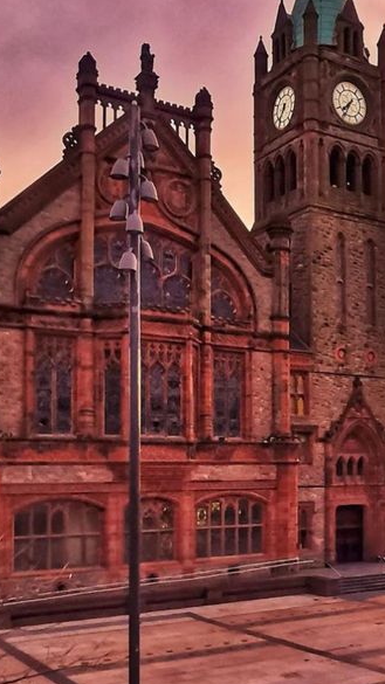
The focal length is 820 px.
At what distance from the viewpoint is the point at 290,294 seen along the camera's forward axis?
4317cm

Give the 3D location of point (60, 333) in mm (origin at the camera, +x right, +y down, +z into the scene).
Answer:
(-5353, -337, 33485)

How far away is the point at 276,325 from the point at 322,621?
14292 millimetres

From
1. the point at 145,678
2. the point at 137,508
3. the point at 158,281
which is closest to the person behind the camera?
the point at 137,508

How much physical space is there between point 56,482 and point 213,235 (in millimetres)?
13491

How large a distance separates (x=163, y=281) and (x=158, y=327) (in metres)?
2.79

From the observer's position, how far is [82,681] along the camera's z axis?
2197 cm

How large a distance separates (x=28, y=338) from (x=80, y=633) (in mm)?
11351

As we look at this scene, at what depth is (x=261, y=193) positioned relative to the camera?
4702cm

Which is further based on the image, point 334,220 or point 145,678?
point 334,220

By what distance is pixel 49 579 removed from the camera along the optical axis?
31978 mm

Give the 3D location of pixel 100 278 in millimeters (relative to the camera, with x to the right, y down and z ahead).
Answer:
(-3953, -2711, 35274)

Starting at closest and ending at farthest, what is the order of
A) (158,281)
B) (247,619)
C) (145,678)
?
(145,678)
(247,619)
(158,281)

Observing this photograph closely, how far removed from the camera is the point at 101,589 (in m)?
32.7

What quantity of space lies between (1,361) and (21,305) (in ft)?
7.81

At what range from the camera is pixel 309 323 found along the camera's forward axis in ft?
136

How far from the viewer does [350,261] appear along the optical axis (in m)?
43.2

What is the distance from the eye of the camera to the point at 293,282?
4313 centimetres

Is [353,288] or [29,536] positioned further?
[353,288]

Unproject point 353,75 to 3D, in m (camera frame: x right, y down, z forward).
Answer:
(8.96, -14.81, 45.02)

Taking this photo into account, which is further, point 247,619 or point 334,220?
point 334,220

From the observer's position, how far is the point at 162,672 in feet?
74.7

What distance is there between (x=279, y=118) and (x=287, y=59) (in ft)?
10.6
